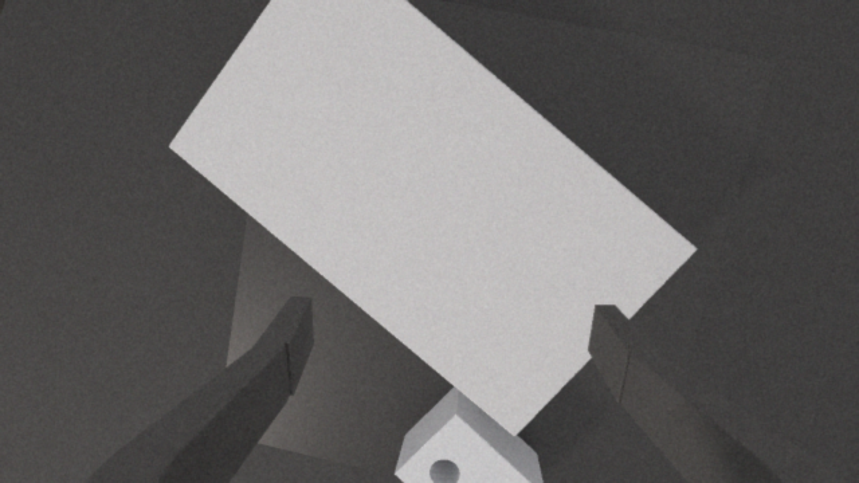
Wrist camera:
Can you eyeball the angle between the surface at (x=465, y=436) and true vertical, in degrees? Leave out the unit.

90

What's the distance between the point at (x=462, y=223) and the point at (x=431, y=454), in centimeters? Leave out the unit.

14.1

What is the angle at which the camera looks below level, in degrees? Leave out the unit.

80

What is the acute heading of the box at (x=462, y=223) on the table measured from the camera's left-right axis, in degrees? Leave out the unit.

40

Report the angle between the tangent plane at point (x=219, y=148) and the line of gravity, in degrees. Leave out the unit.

90

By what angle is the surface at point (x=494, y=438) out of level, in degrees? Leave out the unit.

90

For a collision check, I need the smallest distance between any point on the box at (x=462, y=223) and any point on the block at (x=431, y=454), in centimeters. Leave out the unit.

1.6

